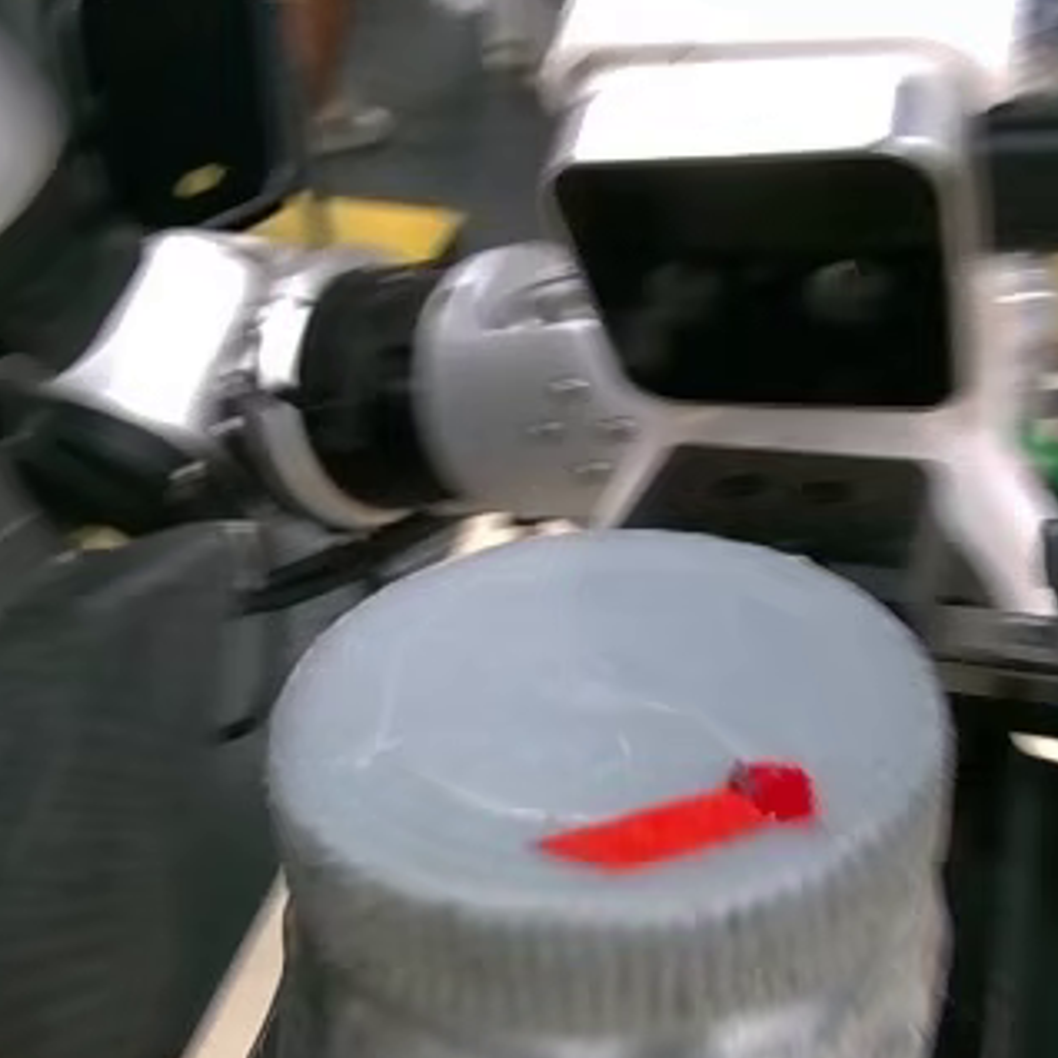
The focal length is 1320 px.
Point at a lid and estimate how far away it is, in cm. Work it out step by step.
Pixel: (540, 690)
Opposite edges: (271, 781), (946, 781)
Span in the image = 946 - 271 = 675 px
Physical span: about 4.3 cm
Depth = focal length * physical span / span in the image = 1320 * 4.3 / 675 = 8.4 cm
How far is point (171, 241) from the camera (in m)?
0.310
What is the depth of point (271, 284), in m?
0.305
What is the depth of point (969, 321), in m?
0.139
